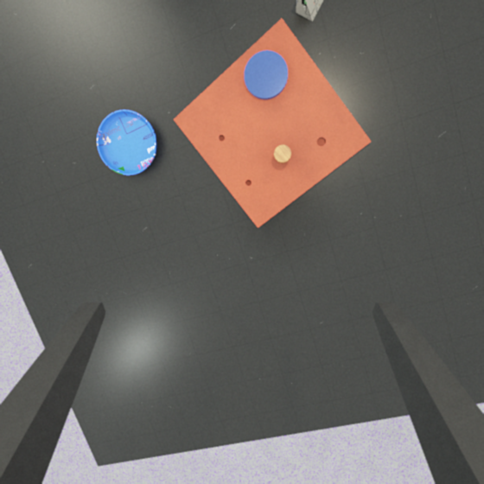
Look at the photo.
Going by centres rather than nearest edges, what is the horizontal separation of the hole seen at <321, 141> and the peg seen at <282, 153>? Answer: 4.9 cm.
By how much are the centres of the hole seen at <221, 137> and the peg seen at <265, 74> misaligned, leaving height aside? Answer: 8.8 cm.
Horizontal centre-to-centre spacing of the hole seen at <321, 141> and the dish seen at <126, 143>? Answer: 24.8 cm.
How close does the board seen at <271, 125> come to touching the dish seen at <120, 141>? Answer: 2.9 cm.
